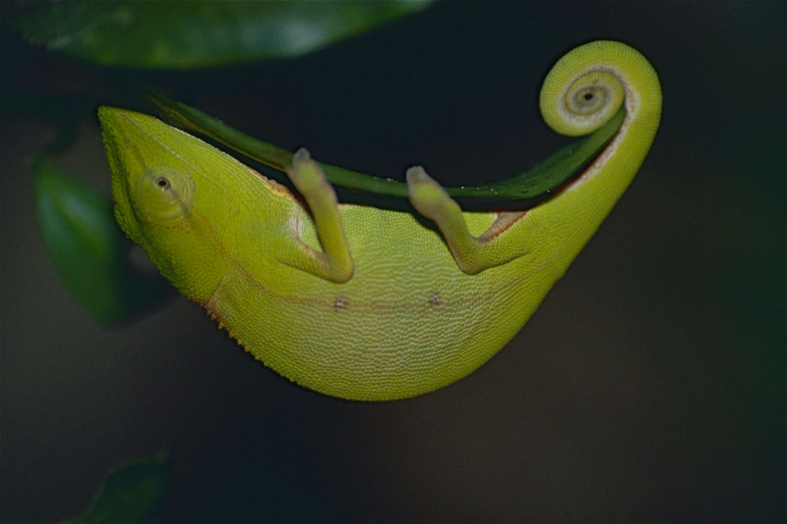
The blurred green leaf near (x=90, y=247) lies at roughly 0.081 m from the camera.
